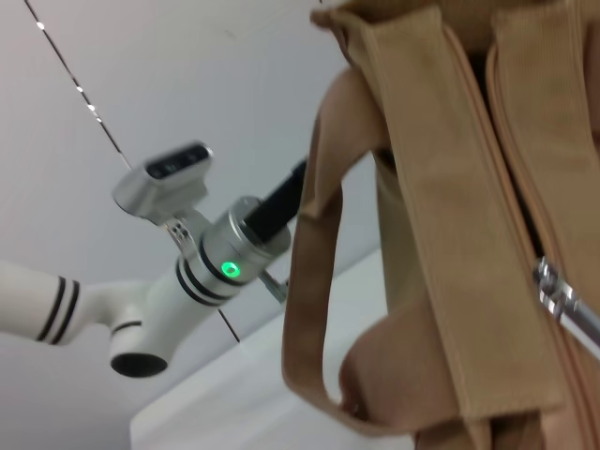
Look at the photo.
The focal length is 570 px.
The segment joining the surface at (105, 217) and the surface at (48, 135) has a length of thirteen centimetres.
The segment joining the surface at (14, 310) and the surface at (7, 135) has a length of forty-two centimetres.
The segment joining the surface at (86, 389) and the surface at (239, 156) has a length of forty-one centimetres.
Looking through the camera, the surface at (7, 135) is about seventy-seven centimetres away.
The distance from the camera to the surface at (239, 156) comes out to ninety centimetres.
